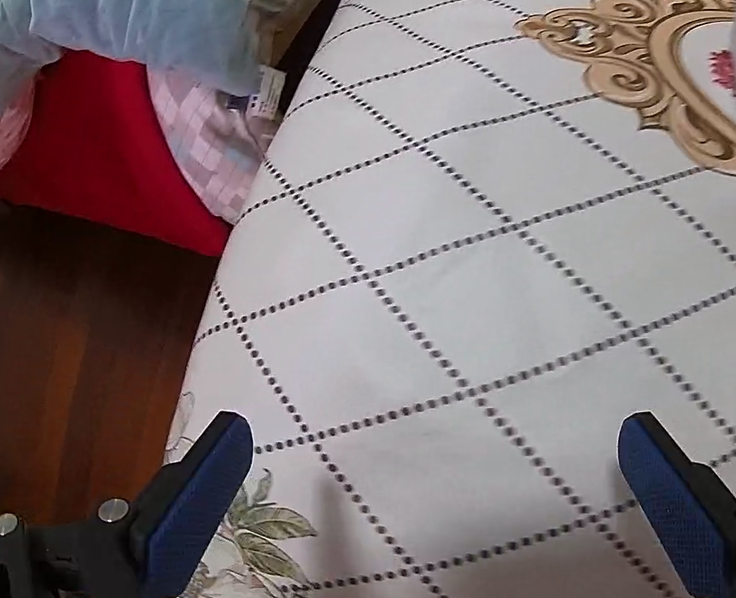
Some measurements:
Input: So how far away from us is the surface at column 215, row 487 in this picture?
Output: It's 9.5cm away.
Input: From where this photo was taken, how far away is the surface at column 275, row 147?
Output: That's 22.5cm.
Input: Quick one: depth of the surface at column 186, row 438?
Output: The depth is 17.8cm.
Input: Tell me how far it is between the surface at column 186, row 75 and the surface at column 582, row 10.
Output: roughly 28.1cm
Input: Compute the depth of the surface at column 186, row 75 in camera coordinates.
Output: Somewhere near 29.2cm.
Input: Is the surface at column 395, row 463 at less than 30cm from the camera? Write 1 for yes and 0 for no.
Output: 1
